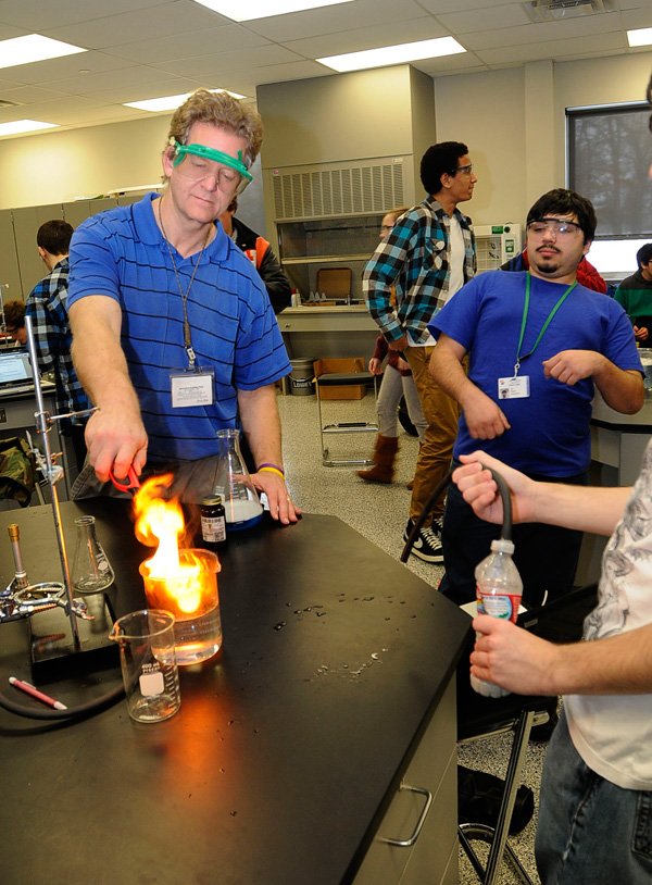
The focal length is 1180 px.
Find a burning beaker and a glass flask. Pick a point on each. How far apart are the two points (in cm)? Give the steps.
Burning beaker: at (189, 603), depth ≈ 146.8 cm
Glass flask: at (235, 484), depth ≈ 186.7 cm
Difference across the image ≈ 13.8 cm
Depth difference = 186.7 - 146.8 = 39.9 cm
Straight-line distance = √(difference across the image² + depth difference²) = √(13.8² + 39.9²) = 42.2 cm
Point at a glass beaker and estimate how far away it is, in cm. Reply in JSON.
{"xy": [148, 664], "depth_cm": 135.6}
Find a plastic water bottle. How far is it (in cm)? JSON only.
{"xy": [497, 597], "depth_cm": 140.8}
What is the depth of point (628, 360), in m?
2.487
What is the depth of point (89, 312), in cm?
193.3
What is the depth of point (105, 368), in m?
1.805
